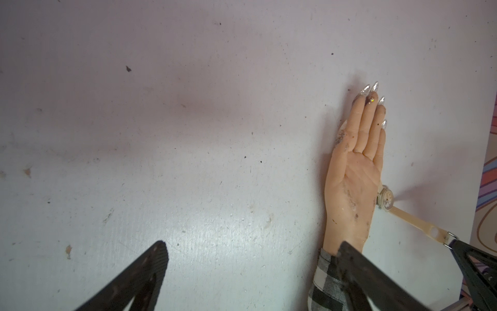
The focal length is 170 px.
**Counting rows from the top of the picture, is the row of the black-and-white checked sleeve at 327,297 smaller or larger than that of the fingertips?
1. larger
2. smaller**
1. larger

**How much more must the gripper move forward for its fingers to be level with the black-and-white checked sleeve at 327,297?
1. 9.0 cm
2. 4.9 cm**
2. 4.9 cm

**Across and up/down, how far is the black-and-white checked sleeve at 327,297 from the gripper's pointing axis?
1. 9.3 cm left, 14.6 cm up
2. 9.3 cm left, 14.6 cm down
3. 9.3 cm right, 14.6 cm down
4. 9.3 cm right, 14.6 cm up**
3. 9.3 cm right, 14.6 cm down

